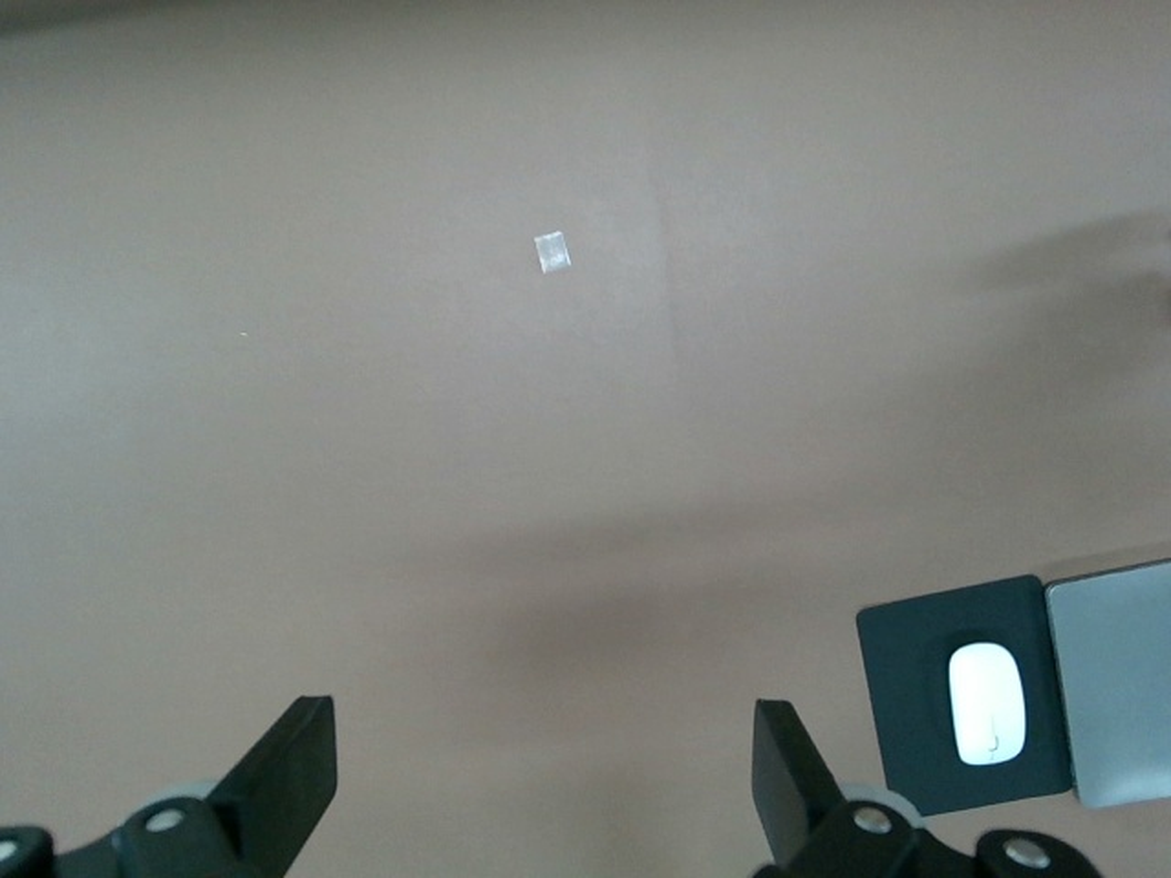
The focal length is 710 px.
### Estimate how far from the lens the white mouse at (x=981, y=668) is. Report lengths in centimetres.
~61.3cm

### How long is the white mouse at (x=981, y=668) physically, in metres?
~0.113m

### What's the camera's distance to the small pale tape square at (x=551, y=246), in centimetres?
~59.6cm

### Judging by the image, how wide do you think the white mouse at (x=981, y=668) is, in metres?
~0.061m

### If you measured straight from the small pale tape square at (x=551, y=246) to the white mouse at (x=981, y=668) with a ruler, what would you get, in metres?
~0.521m

